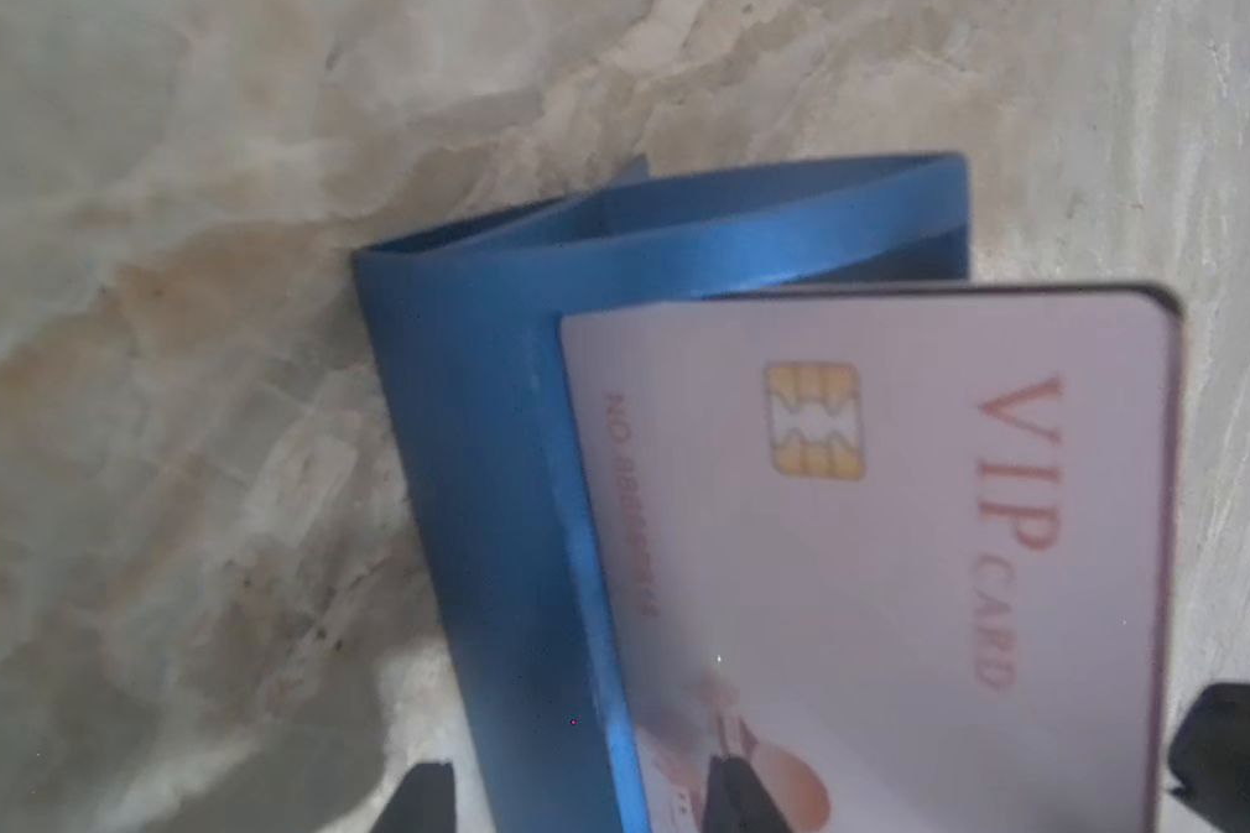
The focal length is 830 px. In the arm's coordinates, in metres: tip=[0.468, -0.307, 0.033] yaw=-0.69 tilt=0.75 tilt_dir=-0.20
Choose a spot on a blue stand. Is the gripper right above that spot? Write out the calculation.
Blue stand: pixel (485, 482)
Spot straight below the gripper: (562, 790)
Offset right in the image ~ -0.009 m
Offset up in the image ~ 0.036 m
Image right, in the arm's axes = (cos(yaw), sin(yaw)) = (cos(-0.69), sin(-0.69)) = (0.771, -0.637)
Image up, in the arm's axes = (-sin(yaw), cos(yaw)) = (0.637, 0.771)
Move = offset right * image right + offset up * image up = -0.009 * (0.771, -0.637) + 0.036 * (0.637, 0.771) = (0.016, 0.033) m
Target = tip + move = (0.468, -0.307) + (0.016, 0.033) = (0.484, -0.274) m
Distance to move = sqrt(0.016**2 + 0.033**2) = 0.037 m
Lined up (within 0.02 m)? 0.037 >= 0.02, so no
